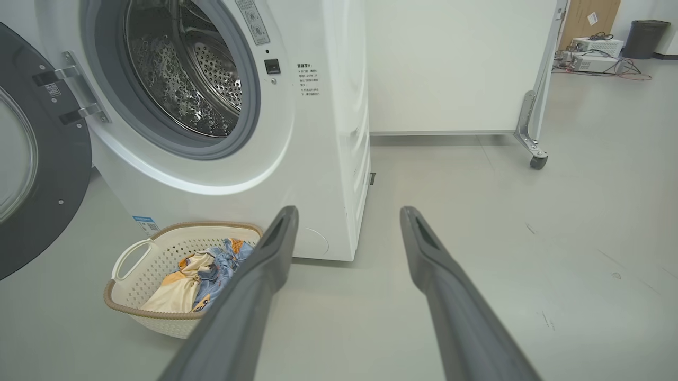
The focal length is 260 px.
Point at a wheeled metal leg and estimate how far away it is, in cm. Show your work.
Location: (521, 134)
Edge pixels: (522, 102), (534, 168)
Span in pixels = sqrt((534 - 522)**2 + (168 - 102)**2) = 67 px
Physical span ~ 24.9 cm
Depth = focal length * physical span / span in pixels = 260 * 24.9 / 67 = 96.6 cm
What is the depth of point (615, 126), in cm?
111.1
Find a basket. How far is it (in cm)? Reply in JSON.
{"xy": [184, 238], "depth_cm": 62.6}
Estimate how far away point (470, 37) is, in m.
0.838
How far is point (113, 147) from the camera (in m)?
0.542
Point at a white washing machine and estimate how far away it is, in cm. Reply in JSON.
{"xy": [210, 88], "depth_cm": 72.9}
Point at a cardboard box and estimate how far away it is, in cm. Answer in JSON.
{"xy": [591, 14], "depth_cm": 205.3}
